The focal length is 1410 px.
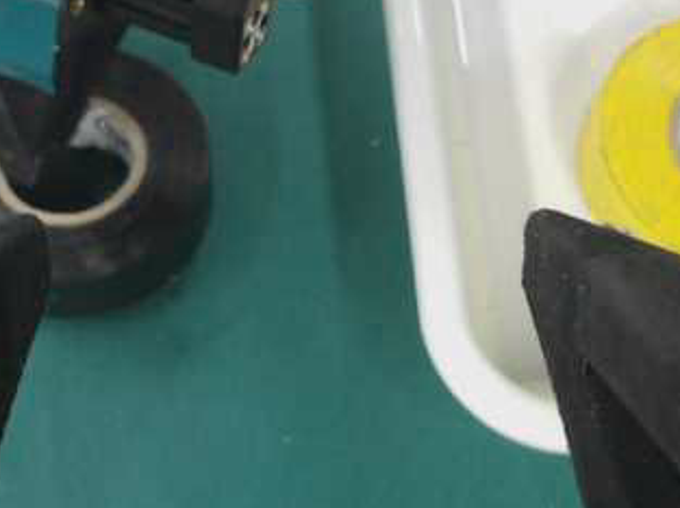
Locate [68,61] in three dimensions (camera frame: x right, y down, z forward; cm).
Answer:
(-4.7, -3.4, 24.5)

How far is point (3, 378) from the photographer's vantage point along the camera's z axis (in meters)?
0.141

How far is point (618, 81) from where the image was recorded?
1.160 feet

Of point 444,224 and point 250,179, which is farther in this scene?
point 250,179

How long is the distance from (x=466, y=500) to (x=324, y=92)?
0.111 m

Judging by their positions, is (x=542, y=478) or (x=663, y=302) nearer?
(x=663, y=302)

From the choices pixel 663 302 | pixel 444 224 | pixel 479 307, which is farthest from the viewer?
pixel 479 307

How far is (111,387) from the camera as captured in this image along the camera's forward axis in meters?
0.327

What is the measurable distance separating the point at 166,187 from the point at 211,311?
0.107ft

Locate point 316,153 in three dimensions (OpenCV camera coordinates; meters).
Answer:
(-0.006, -0.026, 0.358)

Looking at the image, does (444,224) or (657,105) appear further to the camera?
(657,105)

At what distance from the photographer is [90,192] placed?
1.108ft

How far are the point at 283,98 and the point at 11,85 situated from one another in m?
0.114

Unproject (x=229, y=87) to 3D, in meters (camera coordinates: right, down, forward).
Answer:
(-0.029, -0.043, 0.363)

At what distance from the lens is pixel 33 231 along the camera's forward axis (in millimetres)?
149

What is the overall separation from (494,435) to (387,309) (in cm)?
3.9

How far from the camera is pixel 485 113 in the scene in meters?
0.368

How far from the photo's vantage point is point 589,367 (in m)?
0.132

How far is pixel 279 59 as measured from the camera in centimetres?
36.8

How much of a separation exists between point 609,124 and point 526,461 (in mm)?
85

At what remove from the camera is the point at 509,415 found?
0.297 metres

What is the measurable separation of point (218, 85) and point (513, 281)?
3.56 inches

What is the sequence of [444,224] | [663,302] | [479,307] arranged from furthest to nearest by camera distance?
1. [479,307]
2. [444,224]
3. [663,302]
